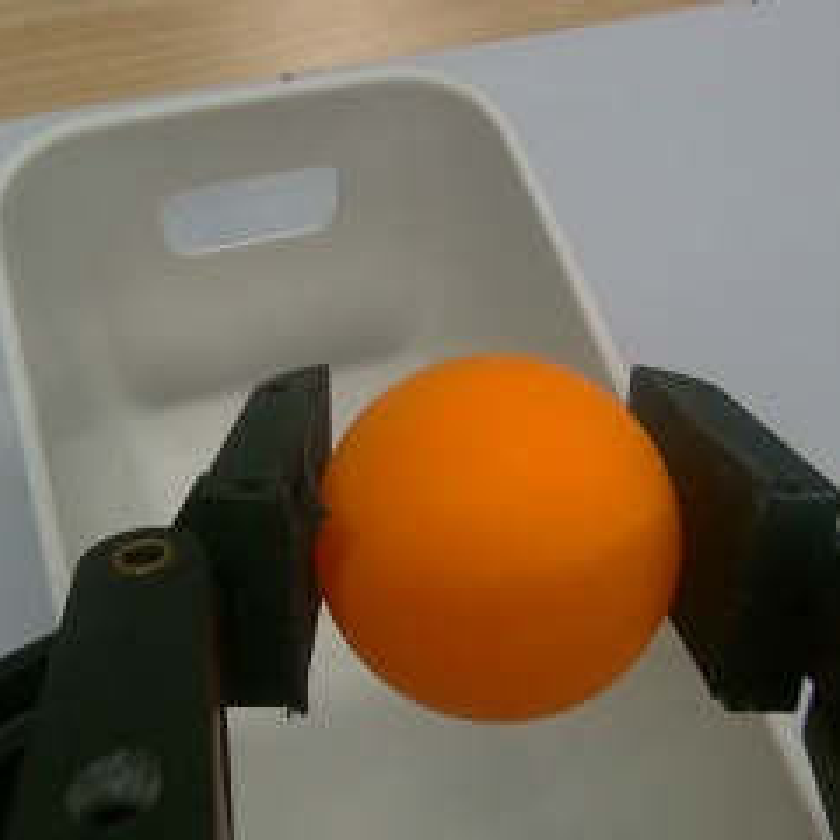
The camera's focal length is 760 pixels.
<question>Is the breadth of the orange ball at (495, 533) smaller than 7 centimeters?</question>
<answer>yes</answer>
<question>Please report the distance between the lens and the orange ball at (495, 533).</question>
<answer>8.1 centimeters</answer>
